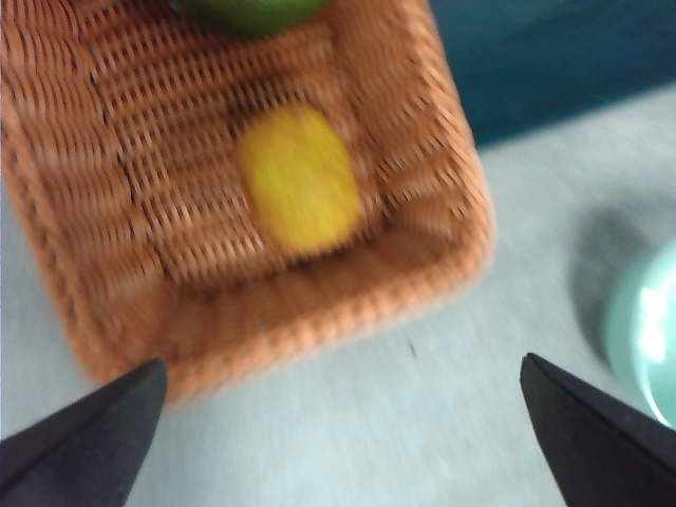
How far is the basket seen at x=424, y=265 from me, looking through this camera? 231 mm
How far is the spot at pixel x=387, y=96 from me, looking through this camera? 249 mm
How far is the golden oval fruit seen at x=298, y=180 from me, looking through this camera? 222 mm
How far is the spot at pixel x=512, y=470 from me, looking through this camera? 301 mm
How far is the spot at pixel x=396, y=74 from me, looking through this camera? 240 mm
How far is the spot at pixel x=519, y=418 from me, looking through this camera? 301 mm
